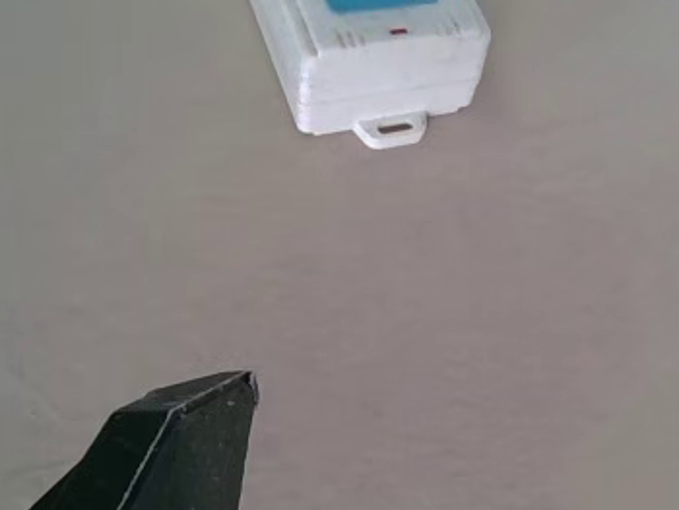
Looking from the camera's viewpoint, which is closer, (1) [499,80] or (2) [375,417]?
(2) [375,417]

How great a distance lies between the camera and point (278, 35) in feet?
0.822

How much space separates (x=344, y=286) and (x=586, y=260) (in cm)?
8.0

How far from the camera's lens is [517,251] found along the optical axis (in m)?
0.241

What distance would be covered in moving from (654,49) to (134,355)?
22.9 centimetres

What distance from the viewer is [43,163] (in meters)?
0.242

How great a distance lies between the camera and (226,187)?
24.1 centimetres

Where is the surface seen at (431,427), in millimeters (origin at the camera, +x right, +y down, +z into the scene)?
(26, 48, 209)

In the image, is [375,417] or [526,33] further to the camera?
[526,33]

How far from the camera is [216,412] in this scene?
0.090 meters

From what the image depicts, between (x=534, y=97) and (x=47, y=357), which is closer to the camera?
(x=47, y=357)

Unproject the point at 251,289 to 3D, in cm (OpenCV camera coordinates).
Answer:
(-2.5, 1.0, 22.5)

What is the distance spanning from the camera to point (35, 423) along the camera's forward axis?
202 millimetres

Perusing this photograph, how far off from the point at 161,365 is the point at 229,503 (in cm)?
12.5

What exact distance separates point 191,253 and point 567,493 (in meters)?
0.128

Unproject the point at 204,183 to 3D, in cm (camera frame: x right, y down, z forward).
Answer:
(-4.0, -2.1, 24.2)

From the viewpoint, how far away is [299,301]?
22.5 cm

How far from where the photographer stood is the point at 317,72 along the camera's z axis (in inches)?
9.35

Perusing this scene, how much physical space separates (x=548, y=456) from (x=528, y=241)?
7.1 centimetres

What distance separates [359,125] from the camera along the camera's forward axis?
0.840 feet
